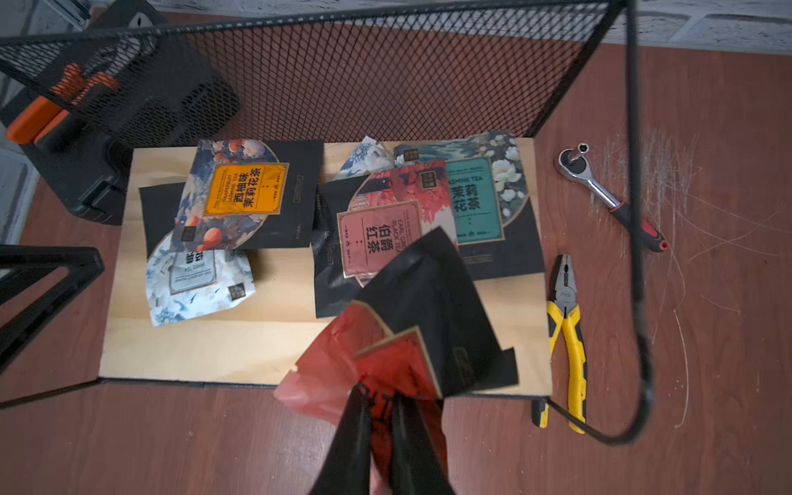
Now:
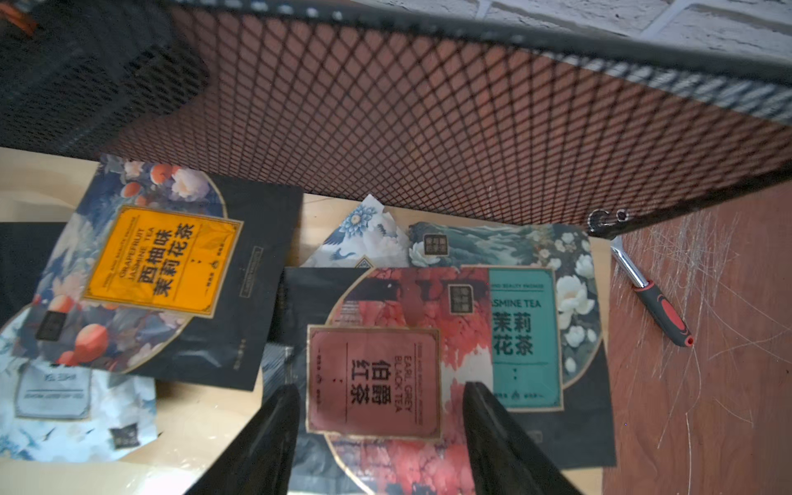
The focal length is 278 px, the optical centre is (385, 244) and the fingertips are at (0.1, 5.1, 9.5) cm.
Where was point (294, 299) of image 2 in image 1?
[326, 201]
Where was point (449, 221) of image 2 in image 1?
[420, 142]
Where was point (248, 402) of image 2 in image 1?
[304, 275]
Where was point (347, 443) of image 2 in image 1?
[369, 278]
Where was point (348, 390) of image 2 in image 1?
[366, 246]
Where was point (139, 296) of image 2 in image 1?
[235, 209]
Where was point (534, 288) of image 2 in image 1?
[477, 169]
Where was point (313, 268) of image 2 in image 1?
[336, 181]
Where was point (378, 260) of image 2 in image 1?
[375, 170]
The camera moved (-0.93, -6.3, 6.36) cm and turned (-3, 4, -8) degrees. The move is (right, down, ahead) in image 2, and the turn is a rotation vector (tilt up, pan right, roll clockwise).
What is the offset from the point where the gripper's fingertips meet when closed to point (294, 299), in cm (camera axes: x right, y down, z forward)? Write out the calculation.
In image 1: (326, 201)
Lens distortion: small
With the camera's turn undone = (326, 201) rotated by (3, -4, 8) degrees = (313, 176)
Disparity in y = 176 - 299 = -123 px
Pixels from centre = 176 - 244 = -68 px
Depth = (focal length * move down - pixels from centre * move ahead) / disparity = (278 * (-6.3) - (-68) * 6.36) / (-123) = (-1751.4 - (-432.48)) / (-123) = -1318.92 / (-123) = 10.7 cm
Right of the camera = (x - centre x) * depth / focal length = (294 - 385) * 10.7 / 278 = -3.5 cm
Down from the camera = (y - centre y) * depth / focal length = (299 - 244) * 10.7 / 278 = 2.1 cm
Offset = (right, down, depth) - fingertips = (-3.5, 2.1, 10.7) - (0.1, 5.1, 9.5) = (-3.6, -3.0, 1.2) cm
Is that point where the fingertips would close? no
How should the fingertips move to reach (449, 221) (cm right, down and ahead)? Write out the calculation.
In image 1: (420, 142)
Lens distortion: small, but non-square pixels can throw off triangulation
Depth by eye ≈ 12.8 cm
Right of the camera = (x - centre x) * depth / focal length = (449 - 385) * 12.8 / 278 = 2.9 cm
Down from the camera = (y - centre y) * depth / focal length = (221 - 244) * 12.8 / 278 = -1.1 cm
Offset = (right, down, depth) - fingertips = (2.9, -1.1, 12.8) - (0.1, 5.1, 9.5) = (2.8, -6.2, 3.3) cm
Is that point where the fingertips would close? no
